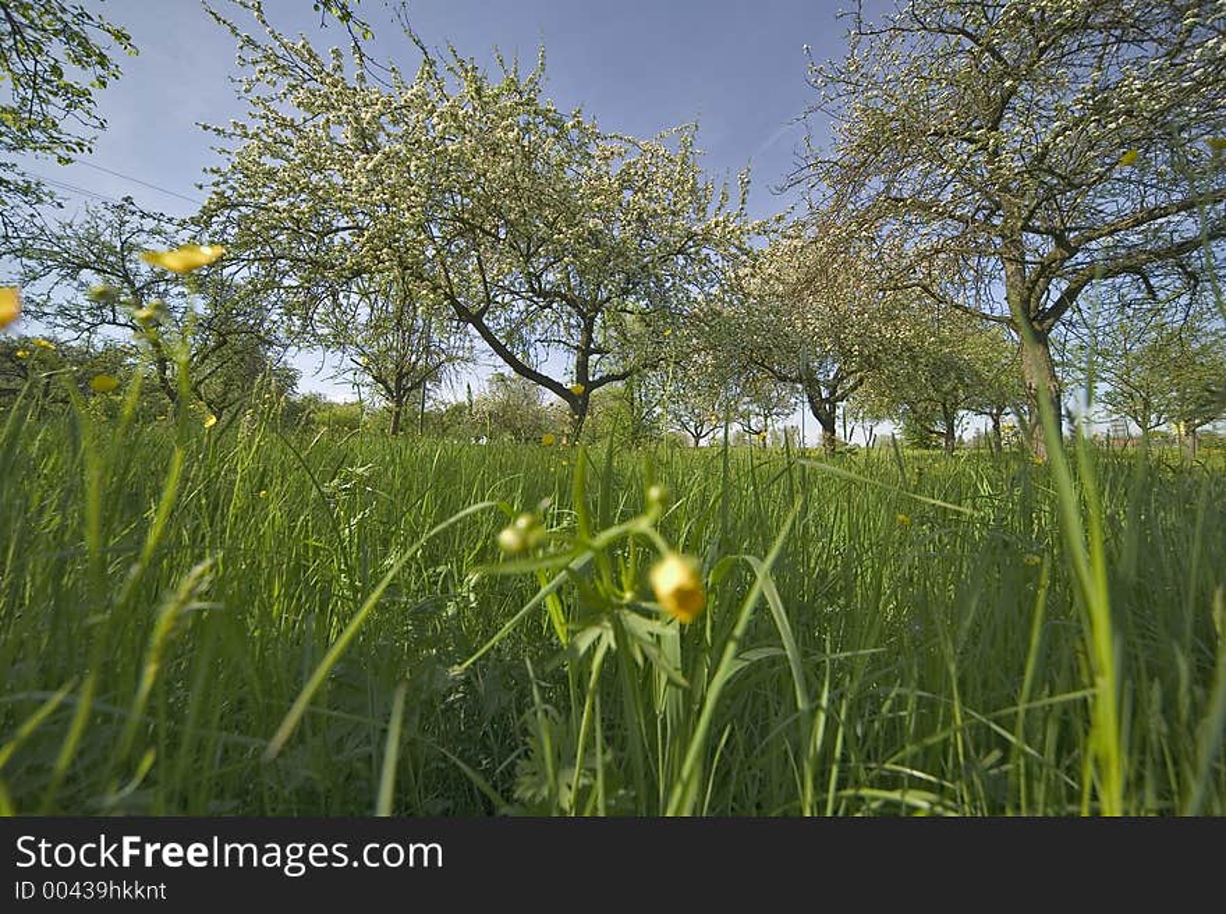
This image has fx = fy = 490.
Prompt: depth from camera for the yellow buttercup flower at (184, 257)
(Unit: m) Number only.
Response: 0.143

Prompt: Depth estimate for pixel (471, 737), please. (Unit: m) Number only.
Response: 0.160

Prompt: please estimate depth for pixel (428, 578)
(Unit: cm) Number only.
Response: 18.9

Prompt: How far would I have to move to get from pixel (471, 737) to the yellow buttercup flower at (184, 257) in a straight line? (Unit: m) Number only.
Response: 0.169

